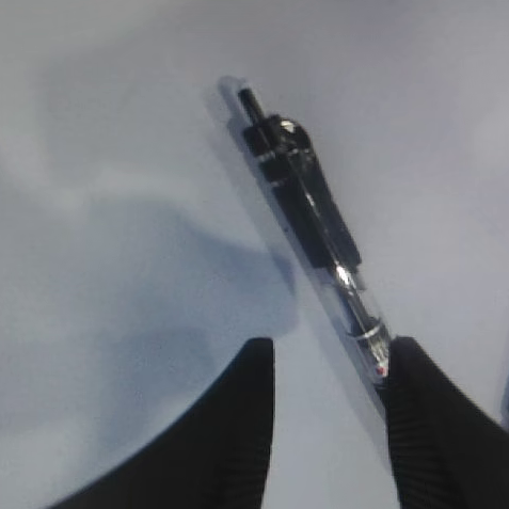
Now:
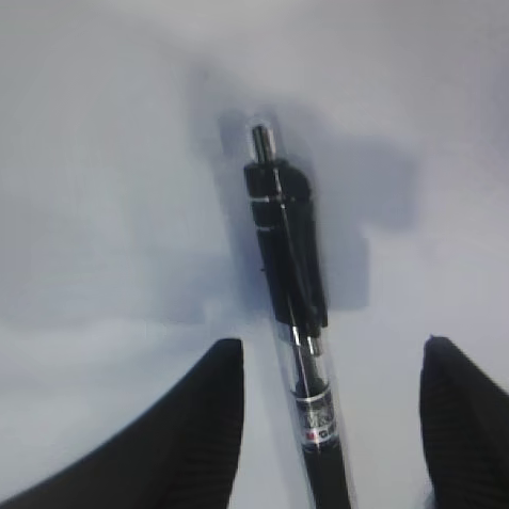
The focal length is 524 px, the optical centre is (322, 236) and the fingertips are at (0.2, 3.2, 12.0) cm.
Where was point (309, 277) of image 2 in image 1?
[329, 219]
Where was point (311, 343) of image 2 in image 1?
[352, 280]
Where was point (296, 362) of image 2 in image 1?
[344, 304]
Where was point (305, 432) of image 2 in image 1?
[374, 368]
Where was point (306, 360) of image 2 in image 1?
[354, 298]
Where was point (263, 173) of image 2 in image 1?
[261, 131]
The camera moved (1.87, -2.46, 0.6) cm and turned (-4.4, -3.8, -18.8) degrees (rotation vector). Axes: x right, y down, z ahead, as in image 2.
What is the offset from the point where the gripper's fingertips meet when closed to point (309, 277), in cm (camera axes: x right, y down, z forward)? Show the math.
In image 1: (329, 219)
Lens distortion: small
Corrected for the turn = (329, 219) rotated by (4.4, 3.8, 18.8) degrees = (375, 188)
Parallax in y = 188 - 277 = -89 px
Pixels from centre = 188 - 236 = -48 px
Depth = (focal length × move down - pixels from centre × move ahead) / parallax = (524 × (-2.46) - (-48) × 0.6) / (-89) = (-1289.04 - (-28.8)) / (-89) = -1260.24 / (-89) = 14.2 cm
Right of the camera = (x - centre x) × depth / focal length = (309 - 322) × 14.2 / 524 = -0.4 cm
Down from the camera = (y - centre y) × depth / focal length = (277 - 236) × 14.2 / 524 = 1.1 cm
Offset = (right, down, depth) - fingertips = (-0.4, 1.1, 14.2) - (0.2, 3.2, 12.0) = (-0.6, -2.1, 2.2) cm
Is that point where the fingertips would close? no
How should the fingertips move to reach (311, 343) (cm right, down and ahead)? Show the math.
In image 1: (352, 280)
Lens distortion: small
Corrected for the turn = (352, 280) rotated by (4.4, 3.8, 18.8) degrees = (377, 253)
Parallax in y = 253 - 343 = -90 px
Pixels from centre = 253 - 236 = 17 px
Depth = (focal length × move down - pixels from centre × move ahead) / parallax = (524 × (-2.46) - 17 × 0.6) / (-90) = (-1289.04 - 10.2) / (-90) = -1299.24 / (-90) = 14.4 cm
Right of the camera = (x - centre x) × depth / focal length = (311 - 322) × 14.4 / 524 = -0.3 cm
Down from the camera = (y - centre y) × depth / focal length = (343 - 236) × 14.4 / 524 = 2.9 cm
Offset = (right, down, depth) - fingertips = (-0.3, 2.9, 14.4) - (0.2, 3.2, 12.0) = (-0.5, -0.3, 2.4) cm
Is that point where the fingertips would close? no
